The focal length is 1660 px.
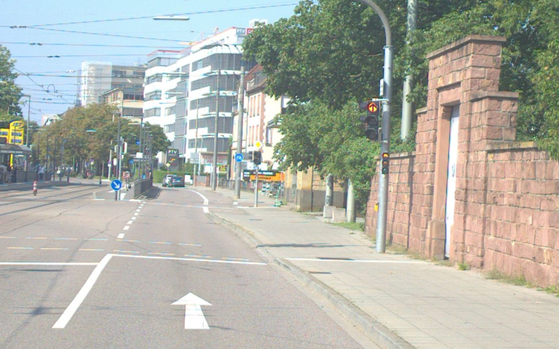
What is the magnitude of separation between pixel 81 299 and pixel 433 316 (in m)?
4.67

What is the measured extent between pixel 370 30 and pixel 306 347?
28.8m

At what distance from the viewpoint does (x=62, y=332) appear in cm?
1602

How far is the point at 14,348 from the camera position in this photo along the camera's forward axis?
14.5 meters

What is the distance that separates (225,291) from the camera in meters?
21.8

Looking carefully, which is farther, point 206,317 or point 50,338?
point 206,317

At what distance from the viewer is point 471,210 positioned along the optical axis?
2828cm

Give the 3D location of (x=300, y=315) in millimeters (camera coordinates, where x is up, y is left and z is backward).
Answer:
(-1572, -232, -18515)

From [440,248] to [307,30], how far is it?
50.0 ft

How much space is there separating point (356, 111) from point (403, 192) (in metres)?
20.4

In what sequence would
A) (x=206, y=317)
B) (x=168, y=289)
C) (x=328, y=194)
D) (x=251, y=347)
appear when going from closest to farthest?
(x=251, y=347) < (x=206, y=317) < (x=168, y=289) < (x=328, y=194)

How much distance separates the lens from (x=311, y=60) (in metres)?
45.9

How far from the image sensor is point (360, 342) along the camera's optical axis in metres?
15.6

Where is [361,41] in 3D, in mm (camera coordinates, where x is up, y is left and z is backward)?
(3423, -2112, -42917)

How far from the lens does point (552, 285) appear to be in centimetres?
2200

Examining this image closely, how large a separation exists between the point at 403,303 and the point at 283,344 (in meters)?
3.89

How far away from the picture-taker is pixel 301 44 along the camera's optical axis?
149 feet

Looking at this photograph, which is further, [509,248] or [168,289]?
[509,248]

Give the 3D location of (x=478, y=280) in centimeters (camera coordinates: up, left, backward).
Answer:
(-150, -283, -2359)

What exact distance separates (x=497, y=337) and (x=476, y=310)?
3.00 m

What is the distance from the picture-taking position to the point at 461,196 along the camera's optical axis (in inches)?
1232

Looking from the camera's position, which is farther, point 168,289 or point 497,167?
point 497,167

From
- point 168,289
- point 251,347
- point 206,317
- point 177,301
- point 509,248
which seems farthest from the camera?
point 509,248
